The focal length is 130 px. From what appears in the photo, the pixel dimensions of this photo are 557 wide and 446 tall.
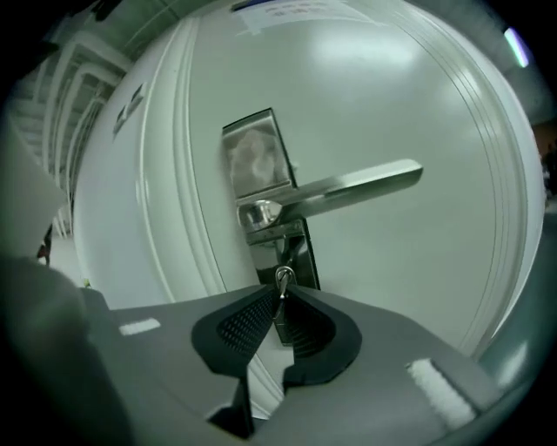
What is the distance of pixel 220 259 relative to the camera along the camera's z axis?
0.536ft

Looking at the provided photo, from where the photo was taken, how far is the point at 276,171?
133 millimetres

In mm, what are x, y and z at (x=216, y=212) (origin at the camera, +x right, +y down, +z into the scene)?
(-81, -12, 157)

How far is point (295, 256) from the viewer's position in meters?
0.137

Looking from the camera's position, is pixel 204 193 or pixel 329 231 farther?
pixel 204 193

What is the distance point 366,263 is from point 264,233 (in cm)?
12.1

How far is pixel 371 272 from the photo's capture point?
0.431ft

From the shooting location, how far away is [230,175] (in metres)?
0.142

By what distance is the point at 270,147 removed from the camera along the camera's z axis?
5.21 inches

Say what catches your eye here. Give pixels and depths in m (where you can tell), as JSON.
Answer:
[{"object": "lock plate", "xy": [260, 173], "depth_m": 0.136}, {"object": "small silver key", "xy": [283, 280]}, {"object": "handle", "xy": [357, 188]}]

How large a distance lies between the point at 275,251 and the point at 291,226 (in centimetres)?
3.4

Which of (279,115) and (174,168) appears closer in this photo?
(279,115)

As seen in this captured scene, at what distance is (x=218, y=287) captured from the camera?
6.61 inches

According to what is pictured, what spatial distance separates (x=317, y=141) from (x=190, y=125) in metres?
0.189

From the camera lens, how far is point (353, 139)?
119 mm

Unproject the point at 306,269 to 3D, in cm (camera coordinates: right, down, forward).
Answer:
(2.9, 5.3, 13.7)

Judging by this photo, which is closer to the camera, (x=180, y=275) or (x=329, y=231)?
(x=329, y=231)

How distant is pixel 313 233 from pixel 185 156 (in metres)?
0.204
